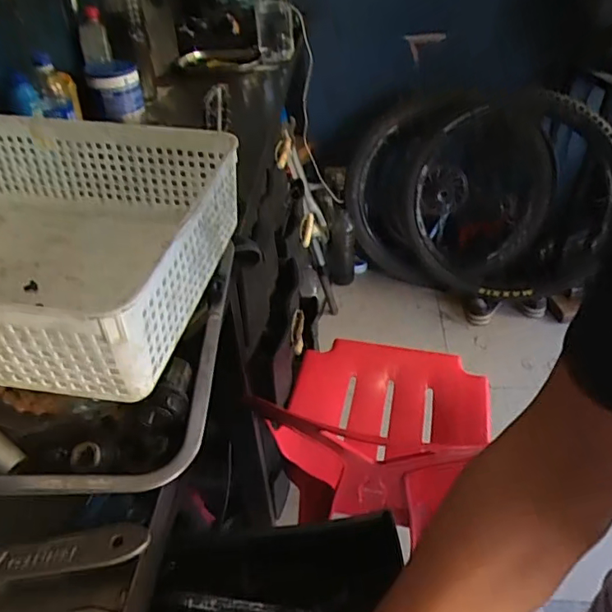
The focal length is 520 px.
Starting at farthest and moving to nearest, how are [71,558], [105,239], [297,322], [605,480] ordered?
[297,322], [105,239], [71,558], [605,480]

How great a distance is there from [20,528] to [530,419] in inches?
15.67

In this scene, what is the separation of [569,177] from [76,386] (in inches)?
70.37

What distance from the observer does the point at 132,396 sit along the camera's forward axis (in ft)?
1.056

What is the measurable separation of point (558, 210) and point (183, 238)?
1727 mm

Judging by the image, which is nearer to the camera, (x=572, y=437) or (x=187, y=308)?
(x=572, y=437)

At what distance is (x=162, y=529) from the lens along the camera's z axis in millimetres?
385

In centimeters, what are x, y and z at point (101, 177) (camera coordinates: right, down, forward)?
(-19.4, -12.2, 49.0)

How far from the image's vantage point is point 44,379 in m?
0.321

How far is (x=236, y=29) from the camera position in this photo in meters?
1.428

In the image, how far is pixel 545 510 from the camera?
0.318m

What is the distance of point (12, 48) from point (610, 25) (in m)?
1.382

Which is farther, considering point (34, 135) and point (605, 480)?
point (34, 135)

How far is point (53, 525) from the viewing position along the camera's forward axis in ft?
1.391

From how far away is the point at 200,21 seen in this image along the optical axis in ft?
4.483

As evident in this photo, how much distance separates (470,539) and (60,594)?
0.936 feet

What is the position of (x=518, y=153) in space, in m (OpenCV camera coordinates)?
(0.683, -0.490, 1.659)

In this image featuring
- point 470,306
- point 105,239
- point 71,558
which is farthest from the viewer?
point 470,306

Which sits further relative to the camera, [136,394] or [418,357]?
[418,357]

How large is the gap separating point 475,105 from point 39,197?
4.637 feet

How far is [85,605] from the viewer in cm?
35.9

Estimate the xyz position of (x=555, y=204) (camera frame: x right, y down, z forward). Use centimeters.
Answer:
(85.0, -34.6, 175.9)

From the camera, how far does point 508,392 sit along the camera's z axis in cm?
150.6
